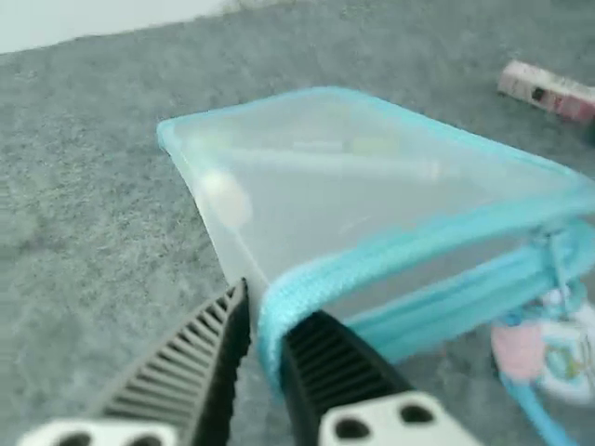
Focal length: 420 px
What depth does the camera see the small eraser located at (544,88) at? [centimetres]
29.2

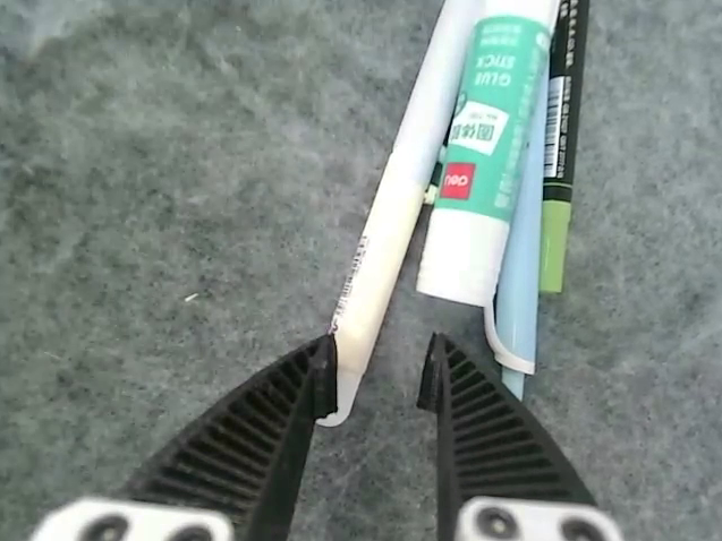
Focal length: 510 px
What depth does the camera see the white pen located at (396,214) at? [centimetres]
13.1

